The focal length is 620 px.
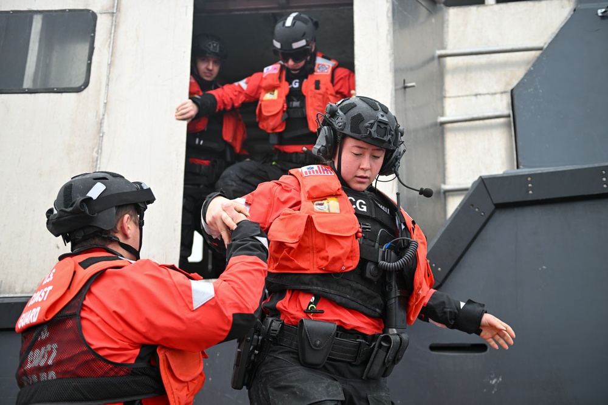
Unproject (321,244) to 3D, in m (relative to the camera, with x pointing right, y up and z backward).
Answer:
(0.07, -0.17, -2.55)

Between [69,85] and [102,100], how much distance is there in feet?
1.04

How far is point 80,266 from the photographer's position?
2234 mm

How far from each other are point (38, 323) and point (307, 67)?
3642mm

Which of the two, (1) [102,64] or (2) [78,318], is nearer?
(2) [78,318]

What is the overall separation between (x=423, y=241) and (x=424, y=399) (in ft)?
3.37

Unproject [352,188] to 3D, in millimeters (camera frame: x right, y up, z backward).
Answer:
(223, 64, -2855)

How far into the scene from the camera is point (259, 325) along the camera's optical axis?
8.42 feet

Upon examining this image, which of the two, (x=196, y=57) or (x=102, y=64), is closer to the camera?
(x=102, y=64)

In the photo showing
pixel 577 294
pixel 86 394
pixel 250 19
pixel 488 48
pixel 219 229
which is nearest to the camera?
pixel 86 394

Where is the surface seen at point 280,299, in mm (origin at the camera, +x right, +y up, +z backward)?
(-101, -417, -2672)

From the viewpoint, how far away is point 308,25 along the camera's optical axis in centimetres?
516

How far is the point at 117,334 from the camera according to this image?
2.12 meters

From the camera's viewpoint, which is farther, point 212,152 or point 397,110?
point 212,152

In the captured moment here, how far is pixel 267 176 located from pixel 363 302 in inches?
110

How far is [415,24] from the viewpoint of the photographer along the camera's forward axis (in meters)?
4.99

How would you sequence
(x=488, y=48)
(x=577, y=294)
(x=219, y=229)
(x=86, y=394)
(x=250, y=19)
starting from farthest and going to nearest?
(x=250, y=19) → (x=488, y=48) → (x=577, y=294) → (x=219, y=229) → (x=86, y=394)

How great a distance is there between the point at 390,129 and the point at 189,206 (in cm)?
310

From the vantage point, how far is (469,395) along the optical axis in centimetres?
339

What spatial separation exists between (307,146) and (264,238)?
3.00m

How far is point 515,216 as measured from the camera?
3576 mm

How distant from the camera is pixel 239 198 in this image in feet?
9.00

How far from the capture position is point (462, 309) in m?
2.91
